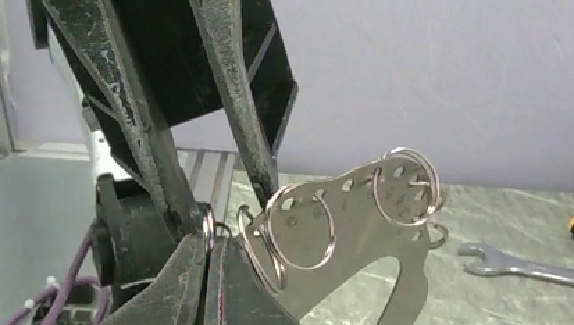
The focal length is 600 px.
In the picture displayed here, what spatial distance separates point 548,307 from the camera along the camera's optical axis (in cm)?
57.5

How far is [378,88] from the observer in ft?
2.329

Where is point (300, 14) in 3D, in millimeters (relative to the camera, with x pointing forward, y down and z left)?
(665, -161, -14)

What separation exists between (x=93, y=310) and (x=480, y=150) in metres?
0.493

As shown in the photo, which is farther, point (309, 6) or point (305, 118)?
point (305, 118)

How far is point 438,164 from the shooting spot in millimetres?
763

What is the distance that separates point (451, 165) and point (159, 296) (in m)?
0.699

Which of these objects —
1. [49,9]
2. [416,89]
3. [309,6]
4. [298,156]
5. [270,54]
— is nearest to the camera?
[49,9]

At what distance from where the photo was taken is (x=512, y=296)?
583mm

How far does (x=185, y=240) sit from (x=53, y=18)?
0.081 m

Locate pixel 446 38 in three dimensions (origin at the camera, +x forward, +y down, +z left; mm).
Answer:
(680, -136, -174)

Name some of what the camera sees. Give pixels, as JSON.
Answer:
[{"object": "keyring", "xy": [331, 240]}]

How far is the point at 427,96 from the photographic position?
0.715 metres

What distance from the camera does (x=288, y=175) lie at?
74.6 cm

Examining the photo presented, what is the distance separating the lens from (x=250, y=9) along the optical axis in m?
0.204

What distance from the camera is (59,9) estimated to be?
17.0 centimetres

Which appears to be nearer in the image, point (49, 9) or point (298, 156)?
point (49, 9)

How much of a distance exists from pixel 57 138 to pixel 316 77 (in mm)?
334
